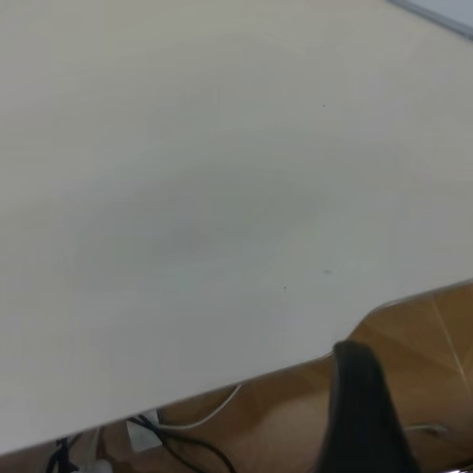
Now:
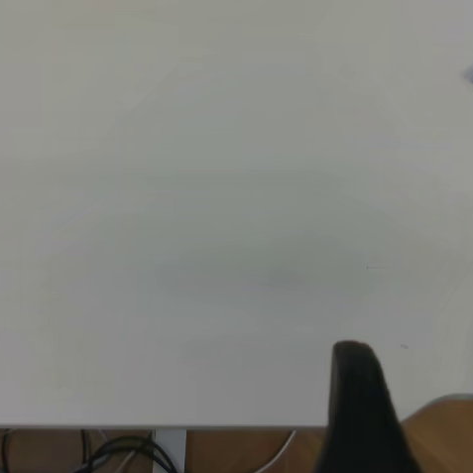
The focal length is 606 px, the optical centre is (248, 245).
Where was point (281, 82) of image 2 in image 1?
[134, 22]
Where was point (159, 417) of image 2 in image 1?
[105, 414]
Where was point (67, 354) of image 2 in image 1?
out of view
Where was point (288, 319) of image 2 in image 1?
[209, 277]
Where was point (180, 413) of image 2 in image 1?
[126, 403]
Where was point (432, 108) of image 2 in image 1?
[299, 13]
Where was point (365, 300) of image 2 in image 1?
[280, 236]
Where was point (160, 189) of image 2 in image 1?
[36, 175]
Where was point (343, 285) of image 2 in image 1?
[255, 225]
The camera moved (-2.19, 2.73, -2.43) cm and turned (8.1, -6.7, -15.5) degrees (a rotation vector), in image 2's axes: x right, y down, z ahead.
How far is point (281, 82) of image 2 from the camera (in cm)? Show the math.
Match in image 1: (134, 22)
Lens distortion: small
Corrected for the turn = (134, 22) rotated by (-8.1, 6.7, 15.5) degrees = (258, 104)
Disparity in x = 258 - 281 = -23 px
Pixels from centre = 258 - 248 = 10 px
Depth = (focal length * move right - pixels from centre * move ahead) / disparity = (606 * (-2.19) - 10 * (-2.43)) / (-23) = (-1327.14 - (-24.3)) / (-23) = -1302.84 / (-23) = 56.6 cm
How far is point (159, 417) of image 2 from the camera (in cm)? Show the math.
Match in image 1: (105, 414)
Lens distortion: small
Corrected for the turn = (105, 414) rotated by (-8.1, 6.7, 15.5) degrees = (121, 467)
Disparity in y = 467 - 417 = 50 px
Pixels from centre = 467 - 245 = 222 px
Depth = (focal length * move down - pixels from centre * move ahead) / disparity = (606 * 2.73 - 222 * (-2.43)) / 50 = (1654.38 - (-539.46)) / 50 = 2193.84 / 50 = 43.9 cm
